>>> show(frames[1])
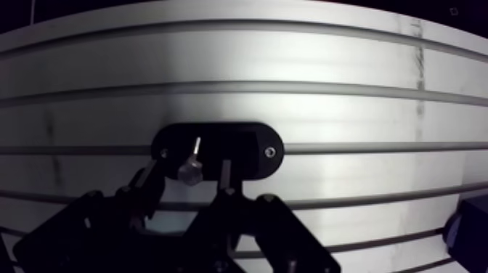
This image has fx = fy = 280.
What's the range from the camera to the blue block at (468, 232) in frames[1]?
Depth: 8.8 inches.

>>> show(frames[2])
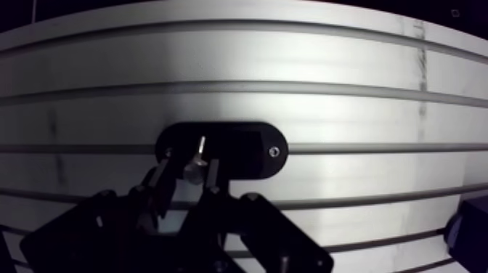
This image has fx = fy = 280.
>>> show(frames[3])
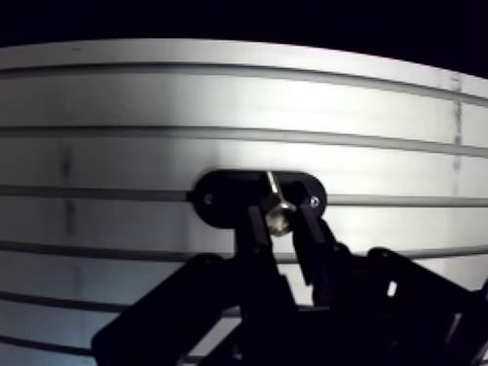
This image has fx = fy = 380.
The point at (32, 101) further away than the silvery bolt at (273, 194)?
yes

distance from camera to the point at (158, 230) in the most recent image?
The camera is 11.4 inches from the point at (158, 230) in the most recent image.

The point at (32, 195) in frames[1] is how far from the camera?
Roughly 9.1 inches from the viewpoint.

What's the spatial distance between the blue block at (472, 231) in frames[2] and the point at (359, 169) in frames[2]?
The distance is about 6.8 inches.

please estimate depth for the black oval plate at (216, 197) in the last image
Depth: 10.9 inches.

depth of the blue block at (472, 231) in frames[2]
Looks like 8.7 inches.

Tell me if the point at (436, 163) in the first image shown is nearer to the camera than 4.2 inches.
no

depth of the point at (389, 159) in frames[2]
It's 9.1 inches away.

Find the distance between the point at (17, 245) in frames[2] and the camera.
The point at (17, 245) in frames[2] sits about 9.5 inches away.

